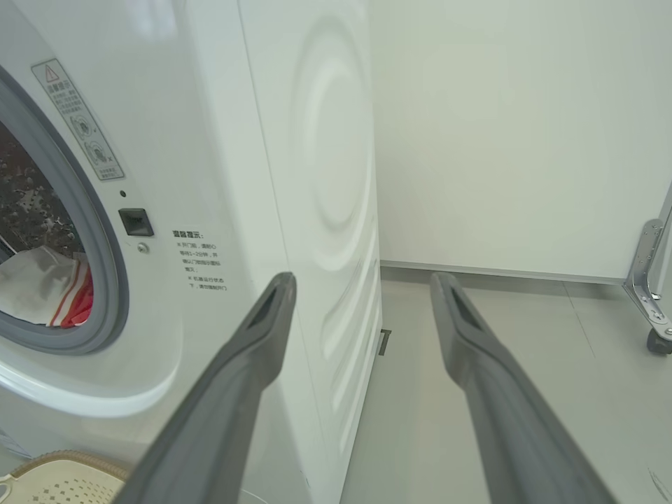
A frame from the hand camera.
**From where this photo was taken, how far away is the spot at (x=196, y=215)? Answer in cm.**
22.1 cm

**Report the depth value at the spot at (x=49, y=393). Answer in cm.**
41.5 cm

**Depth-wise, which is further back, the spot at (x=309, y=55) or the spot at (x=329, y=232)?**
the spot at (x=329, y=232)

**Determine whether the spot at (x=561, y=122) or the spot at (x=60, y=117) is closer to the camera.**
the spot at (x=60, y=117)

